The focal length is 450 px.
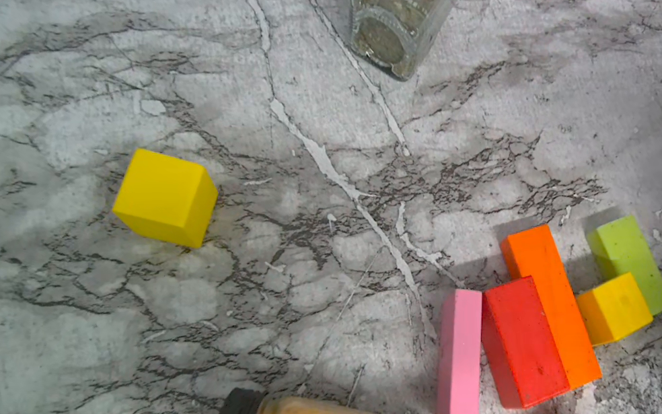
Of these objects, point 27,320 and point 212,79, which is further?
point 212,79

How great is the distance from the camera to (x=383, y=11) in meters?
0.256

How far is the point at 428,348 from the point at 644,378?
0.439 ft

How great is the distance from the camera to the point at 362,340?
0.231 meters

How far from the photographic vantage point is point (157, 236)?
24.3 cm

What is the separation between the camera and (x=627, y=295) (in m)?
0.211

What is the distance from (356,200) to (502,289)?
94 millimetres

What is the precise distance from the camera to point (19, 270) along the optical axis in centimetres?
24.3

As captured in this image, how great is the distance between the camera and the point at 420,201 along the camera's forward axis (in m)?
0.259

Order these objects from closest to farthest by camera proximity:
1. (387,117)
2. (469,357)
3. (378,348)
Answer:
(469,357) → (378,348) → (387,117)

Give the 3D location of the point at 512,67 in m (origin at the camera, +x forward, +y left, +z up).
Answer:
(0.294, -0.122, 0.087)

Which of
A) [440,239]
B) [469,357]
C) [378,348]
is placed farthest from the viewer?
[440,239]

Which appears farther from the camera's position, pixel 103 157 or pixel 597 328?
pixel 103 157

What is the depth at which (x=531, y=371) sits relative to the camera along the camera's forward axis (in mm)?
197

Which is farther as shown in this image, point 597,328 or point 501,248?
point 501,248

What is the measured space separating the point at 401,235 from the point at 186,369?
122 millimetres

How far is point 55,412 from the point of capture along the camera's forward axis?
221 millimetres

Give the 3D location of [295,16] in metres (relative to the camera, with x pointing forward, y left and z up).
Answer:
(0.299, 0.016, 0.103)

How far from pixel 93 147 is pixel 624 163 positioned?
30.7cm

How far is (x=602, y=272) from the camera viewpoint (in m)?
0.243

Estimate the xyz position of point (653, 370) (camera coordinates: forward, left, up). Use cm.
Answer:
(22.4, -19.1, -9.1)

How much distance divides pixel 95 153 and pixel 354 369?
16.2cm

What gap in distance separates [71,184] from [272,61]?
0.380ft
